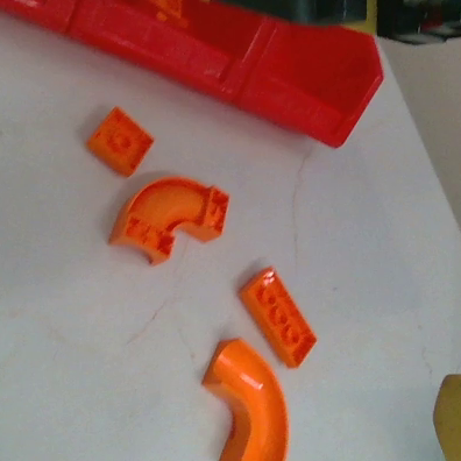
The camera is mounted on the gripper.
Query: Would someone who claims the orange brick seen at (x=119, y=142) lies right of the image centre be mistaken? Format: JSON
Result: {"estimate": "yes"}
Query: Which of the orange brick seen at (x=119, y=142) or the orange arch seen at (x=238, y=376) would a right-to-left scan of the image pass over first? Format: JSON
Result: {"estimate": "the orange arch"}
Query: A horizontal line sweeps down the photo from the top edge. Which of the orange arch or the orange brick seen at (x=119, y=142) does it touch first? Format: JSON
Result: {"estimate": "the orange brick"}
